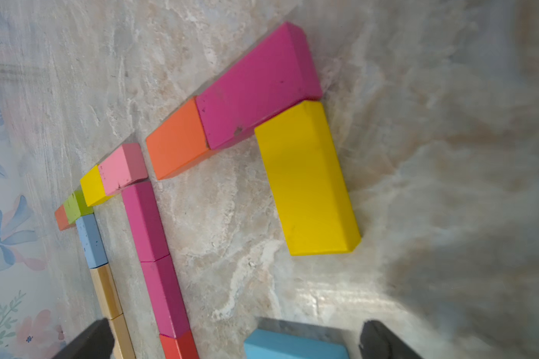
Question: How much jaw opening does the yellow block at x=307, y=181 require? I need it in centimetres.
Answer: 3.1 centimetres

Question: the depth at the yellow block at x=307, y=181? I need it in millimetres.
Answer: 107 millimetres

